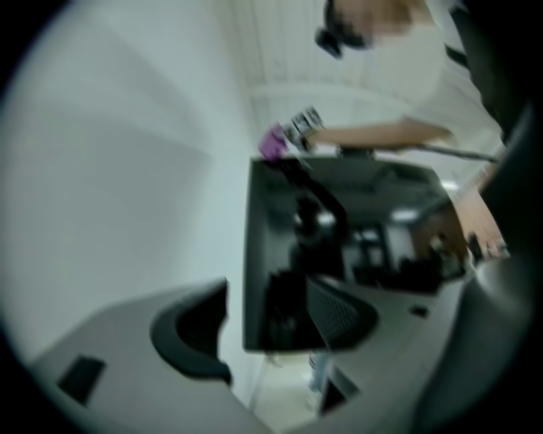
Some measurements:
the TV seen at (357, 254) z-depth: 34.8 centimeters
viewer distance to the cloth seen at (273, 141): 49.2 centimeters
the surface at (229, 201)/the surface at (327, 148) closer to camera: the surface at (229, 201)
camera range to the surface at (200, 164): 34.7 centimeters
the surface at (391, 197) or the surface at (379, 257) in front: the surface at (379, 257)
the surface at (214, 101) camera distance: 40.6 centimeters
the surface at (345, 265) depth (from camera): 33.7 centimeters
